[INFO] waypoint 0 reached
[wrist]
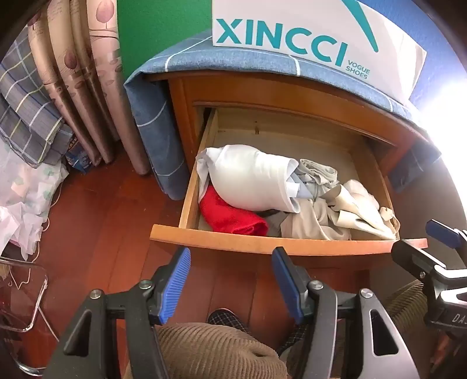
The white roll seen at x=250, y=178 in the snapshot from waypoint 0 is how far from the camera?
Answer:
17.6 cm
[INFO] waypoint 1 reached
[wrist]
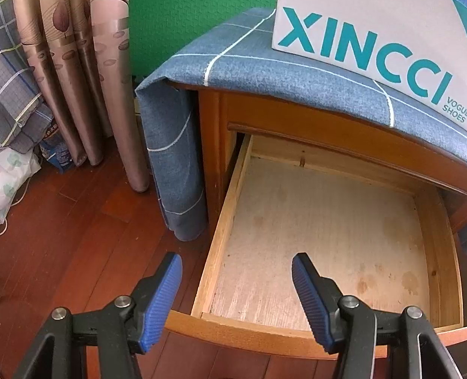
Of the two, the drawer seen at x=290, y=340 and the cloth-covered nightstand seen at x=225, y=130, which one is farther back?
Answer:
the cloth-covered nightstand
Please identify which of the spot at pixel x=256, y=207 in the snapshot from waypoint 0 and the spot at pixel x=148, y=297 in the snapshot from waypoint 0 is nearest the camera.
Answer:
the spot at pixel x=148, y=297 in the snapshot from waypoint 0
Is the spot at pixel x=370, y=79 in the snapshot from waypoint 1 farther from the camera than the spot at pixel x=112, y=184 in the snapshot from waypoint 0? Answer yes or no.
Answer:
no
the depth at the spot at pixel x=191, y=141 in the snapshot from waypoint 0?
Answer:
30.0 cm
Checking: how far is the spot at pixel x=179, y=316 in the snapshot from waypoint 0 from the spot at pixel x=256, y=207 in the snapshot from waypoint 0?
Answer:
43.4 cm
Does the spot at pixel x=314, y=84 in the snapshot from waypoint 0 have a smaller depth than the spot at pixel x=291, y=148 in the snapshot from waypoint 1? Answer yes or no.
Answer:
yes
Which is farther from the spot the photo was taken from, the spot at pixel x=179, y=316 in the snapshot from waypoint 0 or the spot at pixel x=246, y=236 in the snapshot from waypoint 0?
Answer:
the spot at pixel x=179, y=316 in the snapshot from waypoint 0
